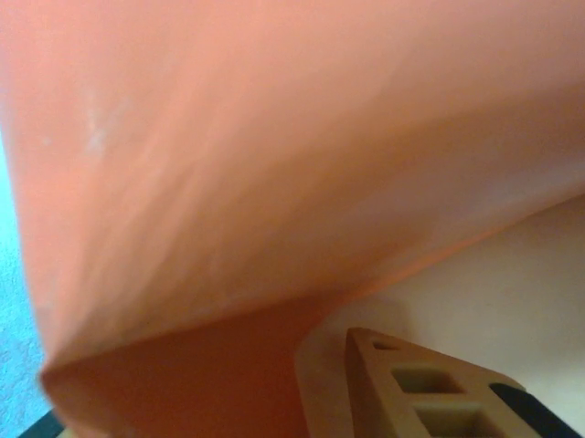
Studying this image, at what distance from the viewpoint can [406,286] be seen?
3.80 inches

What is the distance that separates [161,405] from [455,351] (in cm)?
7.0

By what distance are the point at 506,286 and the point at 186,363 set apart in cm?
8.0

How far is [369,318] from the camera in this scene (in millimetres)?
96

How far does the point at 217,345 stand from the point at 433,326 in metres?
0.055

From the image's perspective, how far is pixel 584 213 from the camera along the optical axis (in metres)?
0.091

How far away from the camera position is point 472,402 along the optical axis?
0.058 m

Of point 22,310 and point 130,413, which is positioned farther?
point 22,310

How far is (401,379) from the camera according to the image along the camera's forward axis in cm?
7.1

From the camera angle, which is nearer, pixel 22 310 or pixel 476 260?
pixel 476 260

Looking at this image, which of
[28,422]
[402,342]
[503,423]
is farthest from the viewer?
[28,422]

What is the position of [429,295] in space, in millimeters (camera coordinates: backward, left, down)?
(-94, -37, 21)

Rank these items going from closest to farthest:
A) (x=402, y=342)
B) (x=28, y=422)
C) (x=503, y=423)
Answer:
(x=503, y=423), (x=402, y=342), (x=28, y=422)

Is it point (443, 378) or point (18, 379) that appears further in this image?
point (18, 379)

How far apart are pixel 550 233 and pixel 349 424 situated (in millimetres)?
72

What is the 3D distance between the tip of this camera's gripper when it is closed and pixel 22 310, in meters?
0.090

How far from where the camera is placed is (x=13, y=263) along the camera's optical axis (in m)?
0.119

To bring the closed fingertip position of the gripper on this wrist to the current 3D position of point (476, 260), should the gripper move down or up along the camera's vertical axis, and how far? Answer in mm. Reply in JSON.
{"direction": "up", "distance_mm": 23}

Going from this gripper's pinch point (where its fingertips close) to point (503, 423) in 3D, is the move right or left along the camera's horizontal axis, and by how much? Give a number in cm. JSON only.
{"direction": "right", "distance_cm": 3.1}

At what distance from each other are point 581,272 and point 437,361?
0.158 ft

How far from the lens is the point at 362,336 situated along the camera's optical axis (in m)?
0.085

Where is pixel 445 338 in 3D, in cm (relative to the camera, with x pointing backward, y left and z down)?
(-9.0, -4.0, 3.1)

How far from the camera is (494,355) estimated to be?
87 mm

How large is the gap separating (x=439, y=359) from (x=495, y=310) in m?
0.027

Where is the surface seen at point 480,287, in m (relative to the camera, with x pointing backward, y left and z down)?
(-0.092, -0.050, 0.018)

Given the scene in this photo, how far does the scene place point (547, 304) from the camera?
87mm

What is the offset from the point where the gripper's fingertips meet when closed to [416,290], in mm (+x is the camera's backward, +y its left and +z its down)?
(-2, -33, -14)
